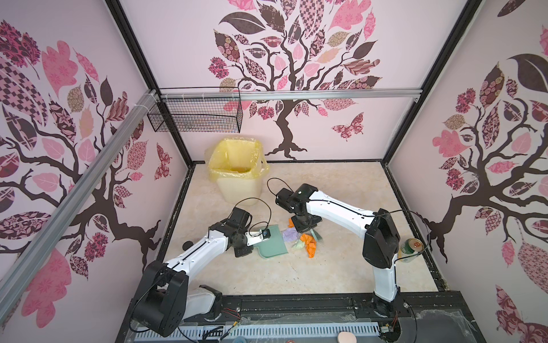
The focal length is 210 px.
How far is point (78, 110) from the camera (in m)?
0.578
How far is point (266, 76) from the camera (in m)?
0.896
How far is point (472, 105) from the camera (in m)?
0.724
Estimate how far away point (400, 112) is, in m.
1.064
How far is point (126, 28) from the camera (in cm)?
71.9
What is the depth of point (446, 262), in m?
0.857
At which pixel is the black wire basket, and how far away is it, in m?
(191, 109), 0.957 m
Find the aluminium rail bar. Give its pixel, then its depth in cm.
(145, 108), 81.2 cm
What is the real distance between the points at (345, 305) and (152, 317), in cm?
63.9
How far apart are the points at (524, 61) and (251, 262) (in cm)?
108.1
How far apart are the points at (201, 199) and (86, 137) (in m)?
0.545
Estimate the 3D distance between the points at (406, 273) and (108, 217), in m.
1.121
